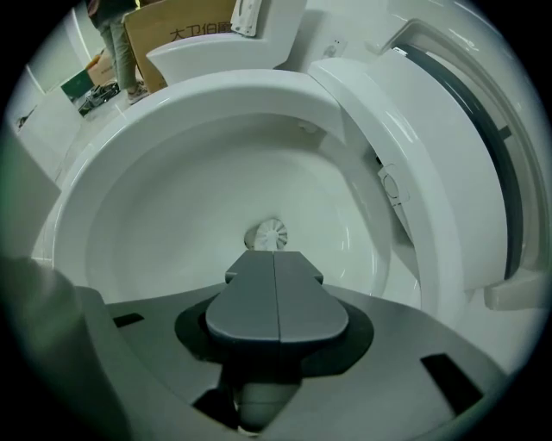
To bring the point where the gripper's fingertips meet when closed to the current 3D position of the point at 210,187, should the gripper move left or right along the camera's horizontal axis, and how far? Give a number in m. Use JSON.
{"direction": "left", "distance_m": 0.097}

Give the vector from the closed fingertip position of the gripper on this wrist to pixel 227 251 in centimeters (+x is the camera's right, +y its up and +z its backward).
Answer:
(-9.1, -1.6, -14.3)

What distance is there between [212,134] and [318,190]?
0.191m

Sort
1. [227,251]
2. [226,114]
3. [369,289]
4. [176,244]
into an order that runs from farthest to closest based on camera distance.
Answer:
1. [227,251]
2. [176,244]
3. [369,289]
4. [226,114]

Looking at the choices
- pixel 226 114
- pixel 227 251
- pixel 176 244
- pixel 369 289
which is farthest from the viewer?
pixel 227 251

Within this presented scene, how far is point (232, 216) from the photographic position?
0.793ft

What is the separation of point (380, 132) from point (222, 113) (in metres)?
0.164

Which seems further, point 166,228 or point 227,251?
point 227,251

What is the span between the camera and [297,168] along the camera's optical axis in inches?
8.82

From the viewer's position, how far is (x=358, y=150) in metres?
0.137

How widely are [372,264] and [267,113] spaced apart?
0.259m

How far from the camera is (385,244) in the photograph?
0.148 m

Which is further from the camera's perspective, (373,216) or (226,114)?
(373,216)

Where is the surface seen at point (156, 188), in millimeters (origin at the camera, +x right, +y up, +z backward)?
(-162, 40, -139)

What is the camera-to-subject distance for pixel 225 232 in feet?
0.799

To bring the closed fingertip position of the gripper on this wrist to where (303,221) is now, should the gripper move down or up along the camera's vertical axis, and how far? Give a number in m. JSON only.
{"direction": "up", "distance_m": 0.045}

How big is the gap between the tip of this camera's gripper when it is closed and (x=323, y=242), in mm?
155

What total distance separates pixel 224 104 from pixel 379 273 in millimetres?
288

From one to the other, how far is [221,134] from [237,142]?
2.8 centimetres

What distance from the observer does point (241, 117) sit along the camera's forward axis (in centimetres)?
13.8

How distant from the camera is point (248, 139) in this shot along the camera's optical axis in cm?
17.6

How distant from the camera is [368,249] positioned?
178mm

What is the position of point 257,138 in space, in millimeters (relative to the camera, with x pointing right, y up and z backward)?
(-28, 120, -179)

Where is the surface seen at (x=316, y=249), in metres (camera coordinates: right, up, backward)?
(0.076, -0.060, -0.236)

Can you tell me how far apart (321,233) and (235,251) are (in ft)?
0.572

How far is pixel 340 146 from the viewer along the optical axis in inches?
6.57
